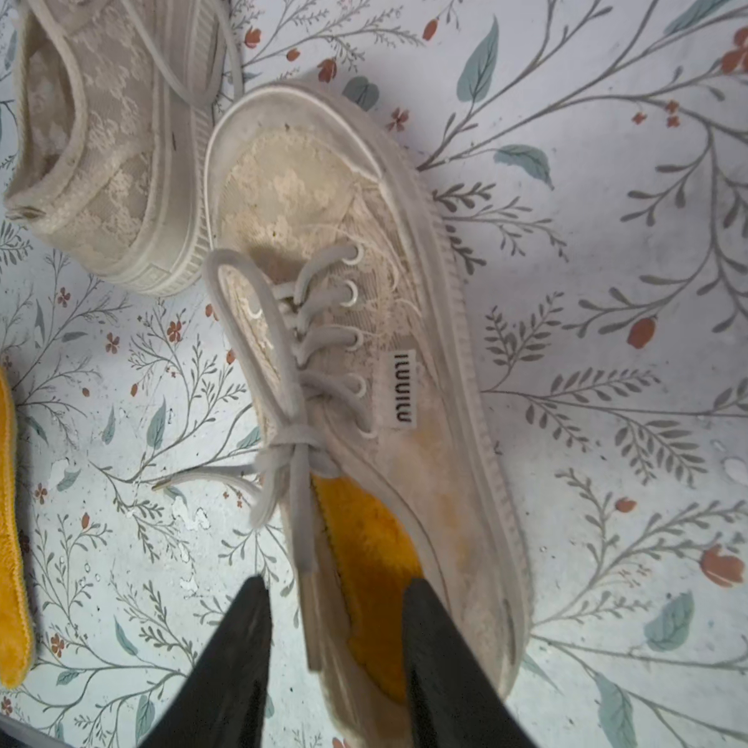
<question>Work out where to send the fingers, relative to themselves, to reach the shoe located at (118,63). In centimeters, please. Roughly is fine. Positive means left and down and forward.</question>
<answer>(10, -12, 17)</answer>
